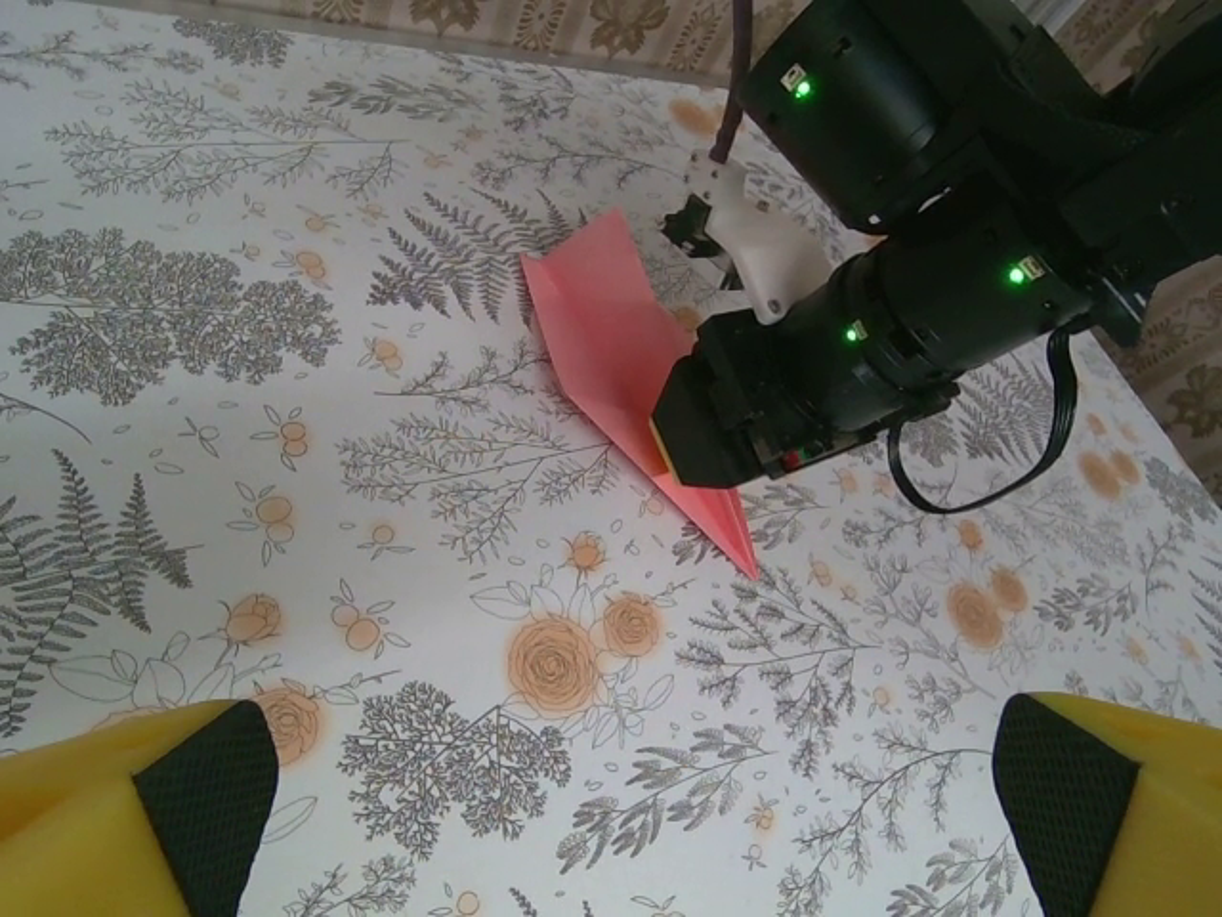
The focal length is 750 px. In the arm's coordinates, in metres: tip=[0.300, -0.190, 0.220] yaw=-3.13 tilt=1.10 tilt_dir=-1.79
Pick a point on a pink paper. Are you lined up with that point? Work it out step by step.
Pink paper: at (617, 344)
Spot straight below the gripper: (381, 874)
Gap right in the image ≈ 0.079 m
Gap up in the image ≈ 0.253 m
Image right, in the arm's axes = (cos(yaw), sin(yaw)) = (cos(-3.13), sin(-3.13)) = (-1.000, -0.012)
Image up, in the arm's axes = (-sin(yaw), cos(yaw)) = (0.012, -1.000)
Move = gap right · image right + gap up · image up = 0.079 · (-1.000, -0.012) + 0.253 · (0.012, -1.000) = (-0.076, -0.254) m
New position = tip + move = (0.300, -0.190) + (-0.076, -0.254) = (0.224, -0.444) m
Length of the move = √((-0.076)² + (-0.254)²) = 0.265 m
Lined up (within 0.02 m)? 0.265 ≥ 0.02, so no
